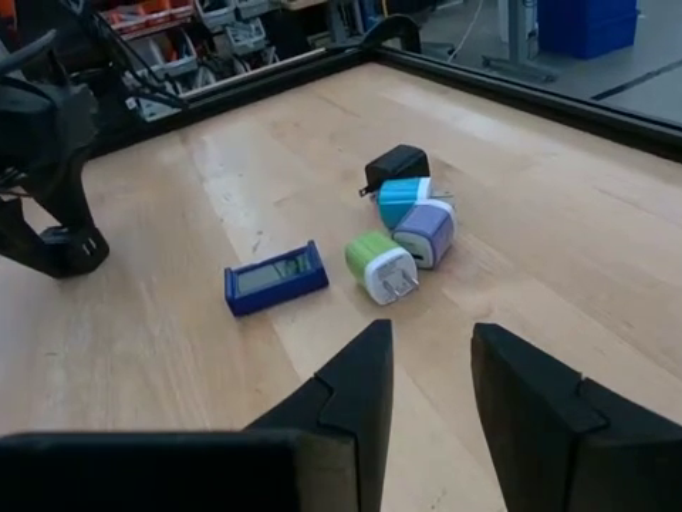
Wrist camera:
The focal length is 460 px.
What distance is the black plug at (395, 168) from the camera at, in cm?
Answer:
~33.4cm
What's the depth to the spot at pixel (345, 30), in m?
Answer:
~2.585m
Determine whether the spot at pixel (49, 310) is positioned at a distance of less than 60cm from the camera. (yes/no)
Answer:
Yes
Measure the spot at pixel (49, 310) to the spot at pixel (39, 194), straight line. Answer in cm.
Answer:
~8.7cm
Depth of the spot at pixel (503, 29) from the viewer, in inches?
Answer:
~124.1in
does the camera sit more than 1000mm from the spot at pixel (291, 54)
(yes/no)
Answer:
Yes
